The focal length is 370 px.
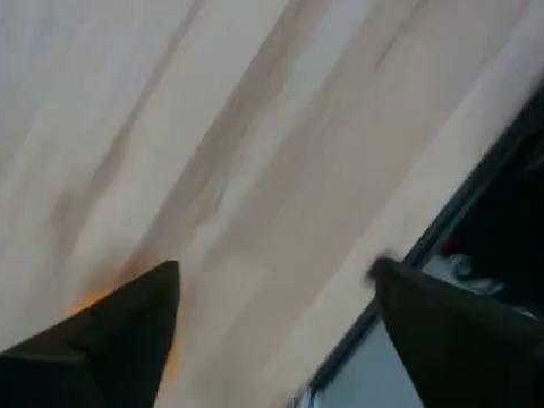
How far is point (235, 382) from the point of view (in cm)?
30.4

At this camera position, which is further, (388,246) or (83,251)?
(388,246)

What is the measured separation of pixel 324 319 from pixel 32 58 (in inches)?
10.87

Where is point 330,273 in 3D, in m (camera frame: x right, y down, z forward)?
(0.045, 0.055, 0.293)

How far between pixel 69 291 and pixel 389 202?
0.24 meters

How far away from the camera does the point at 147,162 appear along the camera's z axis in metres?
0.24

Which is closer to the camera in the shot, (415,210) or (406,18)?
(406,18)

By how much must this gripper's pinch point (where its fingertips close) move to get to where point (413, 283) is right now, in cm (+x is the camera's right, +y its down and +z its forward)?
(3.2, -0.2, -2.1)

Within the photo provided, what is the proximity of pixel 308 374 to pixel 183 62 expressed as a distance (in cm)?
26.8

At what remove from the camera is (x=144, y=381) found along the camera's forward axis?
0.08 m

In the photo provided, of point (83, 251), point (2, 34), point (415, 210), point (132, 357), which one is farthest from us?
point (415, 210)

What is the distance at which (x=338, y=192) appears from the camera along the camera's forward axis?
0.897 feet

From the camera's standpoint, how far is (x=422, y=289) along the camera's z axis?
3.33 inches

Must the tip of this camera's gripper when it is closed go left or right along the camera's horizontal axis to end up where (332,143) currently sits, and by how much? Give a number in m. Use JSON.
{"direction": "right", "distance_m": 0.040}

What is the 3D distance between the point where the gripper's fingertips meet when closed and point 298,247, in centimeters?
17.1

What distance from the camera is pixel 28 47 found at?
201 millimetres

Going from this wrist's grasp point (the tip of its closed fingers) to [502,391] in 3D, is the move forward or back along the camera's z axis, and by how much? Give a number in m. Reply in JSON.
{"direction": "back", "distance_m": 0.046}

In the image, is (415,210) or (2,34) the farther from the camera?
(415,210)

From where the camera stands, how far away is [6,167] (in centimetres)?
21.6

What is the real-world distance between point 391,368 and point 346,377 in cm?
4.4

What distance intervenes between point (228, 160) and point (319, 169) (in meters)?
0.07

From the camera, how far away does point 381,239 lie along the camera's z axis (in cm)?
29.4

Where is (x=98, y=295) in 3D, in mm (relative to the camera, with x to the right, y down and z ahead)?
(-126, 66, 254)

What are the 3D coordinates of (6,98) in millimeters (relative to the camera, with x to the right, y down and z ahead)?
(-158, -63, 206)

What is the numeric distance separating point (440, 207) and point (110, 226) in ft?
0.81

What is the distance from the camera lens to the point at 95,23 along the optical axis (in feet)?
0.68

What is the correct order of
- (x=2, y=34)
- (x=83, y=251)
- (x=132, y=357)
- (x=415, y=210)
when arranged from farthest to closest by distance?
(x=415, y=210), (x=83, y=251), (x=2, y=34), (x=132, y=357)
